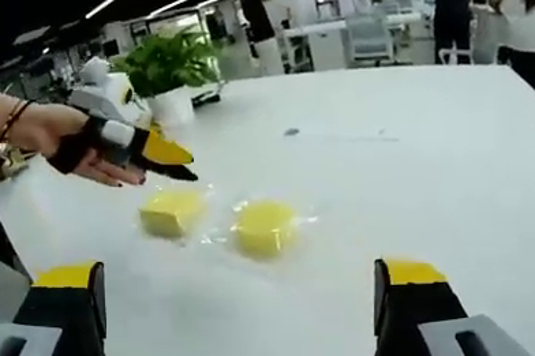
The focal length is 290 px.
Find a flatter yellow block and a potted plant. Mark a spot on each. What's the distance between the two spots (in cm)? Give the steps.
Flatter yellow block: at (266, 224), depth ≈ 34.8 cm
Potted plant: at (172, 62), depth ≈ 86.4 cm
Gap in the image plane ≈ 42.3 cm
Depth gap = 86.4 - 34.8 = 51.6 cm
Total distance = √(gap in the image plane² + depth gap²) = √(42.3² + 51.6²) = 66.7 cm
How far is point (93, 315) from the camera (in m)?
0.07
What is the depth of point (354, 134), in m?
0.58
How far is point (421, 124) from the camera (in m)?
0.53
